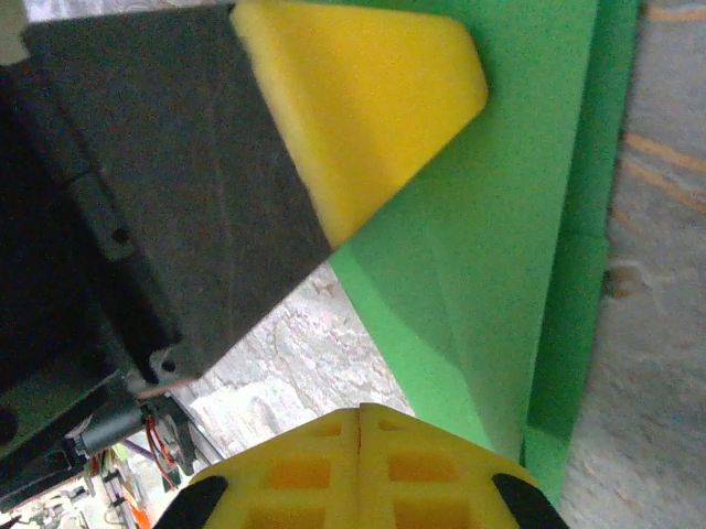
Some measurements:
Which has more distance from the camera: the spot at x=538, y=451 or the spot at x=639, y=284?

The spot at x=538, y=451

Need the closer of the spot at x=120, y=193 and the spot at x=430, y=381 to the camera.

The spot at x=120, y=193

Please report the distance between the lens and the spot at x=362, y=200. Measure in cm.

6.1 cm

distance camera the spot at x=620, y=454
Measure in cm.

8.5 cm

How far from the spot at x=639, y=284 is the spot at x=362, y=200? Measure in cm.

5.1 cm

